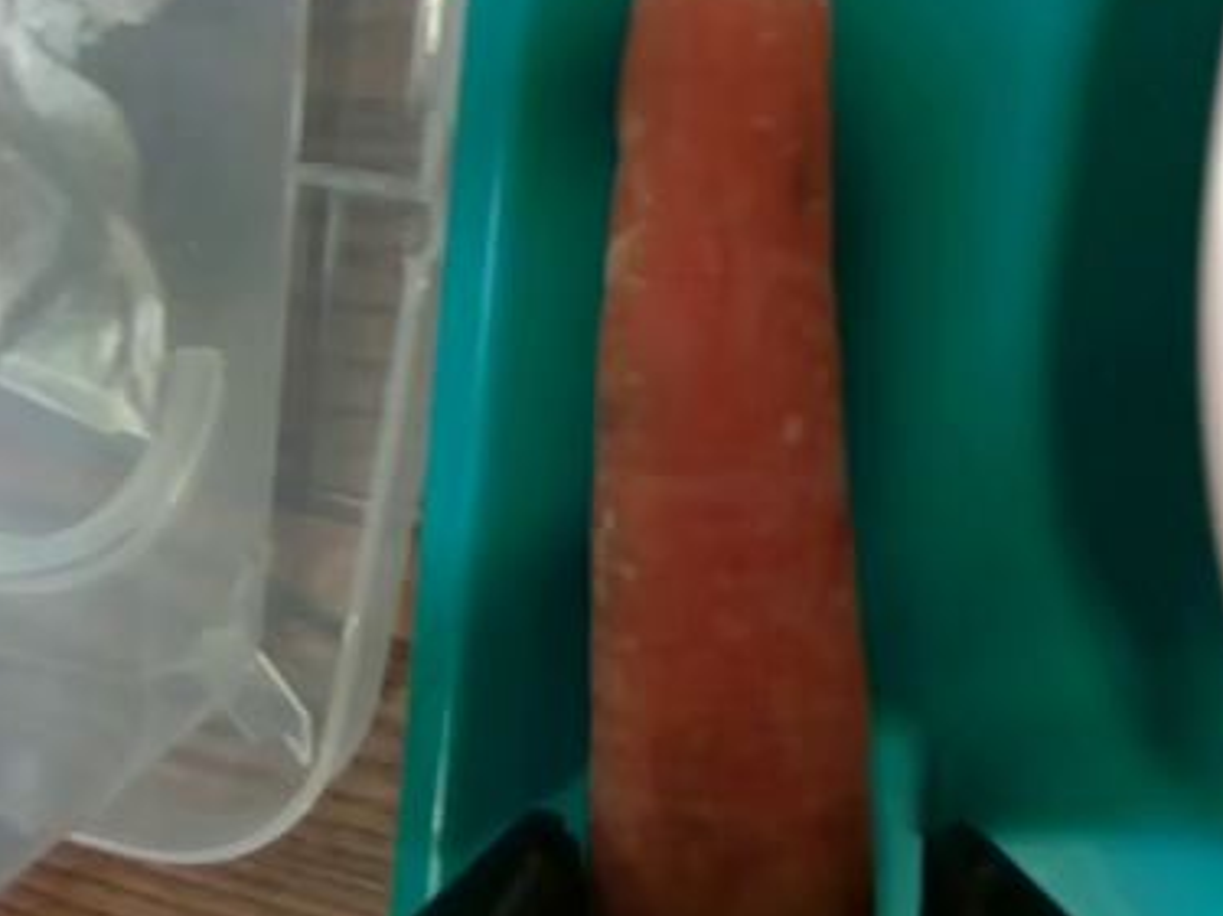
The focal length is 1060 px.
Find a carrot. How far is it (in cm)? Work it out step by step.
Position in the image: (732, 836)
Edge pixels: (598, 488), (846, 488)
Size in pixels = 846 - 598 = 248 px
Real size: about 1.9 cm
Distance from the camera = focal length * real size / size in pixels = 1060 * 1.9 / 248 = 8.1 cm
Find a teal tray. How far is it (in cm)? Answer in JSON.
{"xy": [1028, 11], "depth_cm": 8.4}
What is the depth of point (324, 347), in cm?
10.0
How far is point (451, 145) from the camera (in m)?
0.090
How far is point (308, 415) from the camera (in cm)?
10.2
